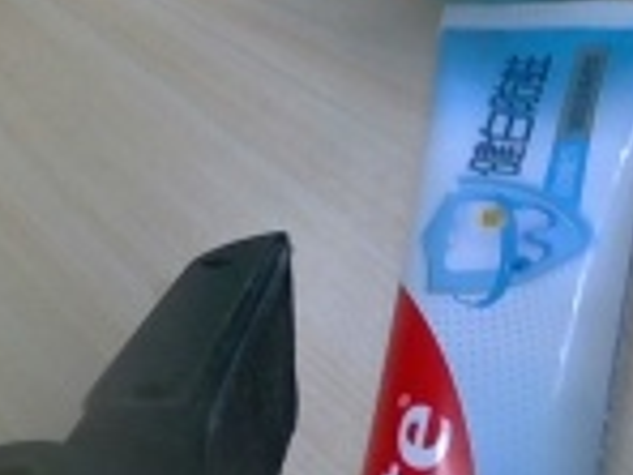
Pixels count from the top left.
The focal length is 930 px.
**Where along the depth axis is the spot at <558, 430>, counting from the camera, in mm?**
145 mm

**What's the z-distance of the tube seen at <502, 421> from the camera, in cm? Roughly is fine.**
15 cm

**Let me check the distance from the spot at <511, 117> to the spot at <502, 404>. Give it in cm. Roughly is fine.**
7 cm

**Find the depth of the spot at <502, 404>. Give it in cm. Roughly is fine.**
15 cm

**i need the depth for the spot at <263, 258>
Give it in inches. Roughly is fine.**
4 in

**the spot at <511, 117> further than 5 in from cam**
Yes

